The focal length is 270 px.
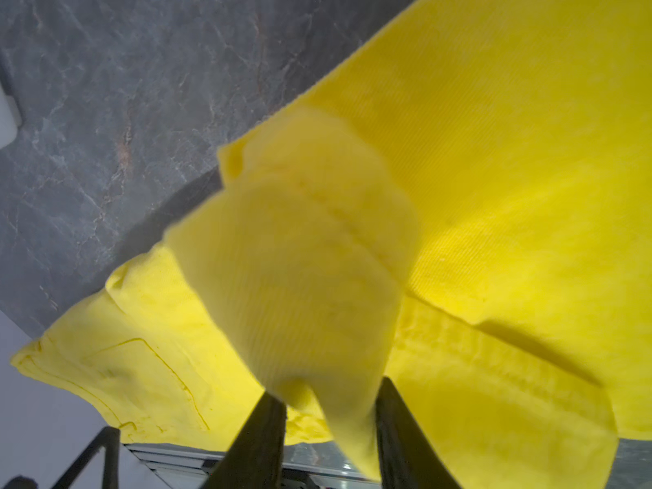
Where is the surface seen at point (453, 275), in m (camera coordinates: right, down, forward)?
(0.060, 0.013, 0.129)

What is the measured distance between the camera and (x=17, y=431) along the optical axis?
423 millimetres

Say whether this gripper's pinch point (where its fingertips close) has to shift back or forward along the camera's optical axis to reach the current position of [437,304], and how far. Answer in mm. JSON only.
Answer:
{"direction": "forward", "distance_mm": 41}

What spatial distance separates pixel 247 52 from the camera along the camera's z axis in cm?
12.6

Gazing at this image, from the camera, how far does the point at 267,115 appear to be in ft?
0.449

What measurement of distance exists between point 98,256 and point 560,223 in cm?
31.8

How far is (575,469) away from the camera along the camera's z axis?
0.466ft

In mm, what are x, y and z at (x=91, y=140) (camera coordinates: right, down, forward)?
(-154, -63, 179)

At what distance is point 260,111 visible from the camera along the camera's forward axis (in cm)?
13.7

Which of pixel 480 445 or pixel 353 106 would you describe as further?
pixel 480 445

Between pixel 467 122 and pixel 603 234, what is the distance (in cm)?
6.6

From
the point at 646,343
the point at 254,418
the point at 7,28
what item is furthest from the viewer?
the point at 7,28

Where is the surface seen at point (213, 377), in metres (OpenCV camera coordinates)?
(-0.091, 0.100, 0.224)

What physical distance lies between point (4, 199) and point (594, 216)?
407 millimetres

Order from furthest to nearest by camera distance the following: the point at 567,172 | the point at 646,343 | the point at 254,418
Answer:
the point at 646,343
the point at 567,172
the point at 254,418

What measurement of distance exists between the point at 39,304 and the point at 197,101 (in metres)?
0.344

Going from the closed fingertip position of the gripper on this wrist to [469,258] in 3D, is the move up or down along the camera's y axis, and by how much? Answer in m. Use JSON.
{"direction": "up", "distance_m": 0.043}

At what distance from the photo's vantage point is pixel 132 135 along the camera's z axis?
0.167 m

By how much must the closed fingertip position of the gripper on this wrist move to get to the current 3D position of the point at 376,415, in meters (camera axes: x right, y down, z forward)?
(0.014, -0.001, -0.013)

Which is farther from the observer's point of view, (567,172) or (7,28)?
(7,28)

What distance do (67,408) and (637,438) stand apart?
71.1 cm

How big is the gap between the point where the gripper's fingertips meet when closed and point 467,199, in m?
0.089

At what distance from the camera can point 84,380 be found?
1.062 ft

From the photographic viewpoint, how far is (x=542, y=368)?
0.448 feet

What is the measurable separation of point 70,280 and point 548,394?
390 mm

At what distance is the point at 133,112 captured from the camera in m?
0.159

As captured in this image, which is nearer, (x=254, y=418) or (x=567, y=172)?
(x=254, y=418)
